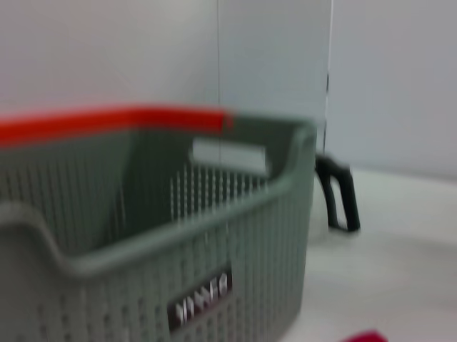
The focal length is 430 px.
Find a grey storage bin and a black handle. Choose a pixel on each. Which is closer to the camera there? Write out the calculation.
Grey storage bin: pixel (205, 242), depth: about 26.1 cm
Black handle: pixel (327, 169), depth: about 55.3 cm
Compare the depths: 26.1 < 55.3
Closer: grey storage bin
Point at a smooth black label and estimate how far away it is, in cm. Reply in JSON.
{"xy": [205, 296], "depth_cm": 27.0}
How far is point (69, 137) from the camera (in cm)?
45.4
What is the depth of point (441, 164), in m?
0.860
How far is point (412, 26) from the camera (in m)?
0.823
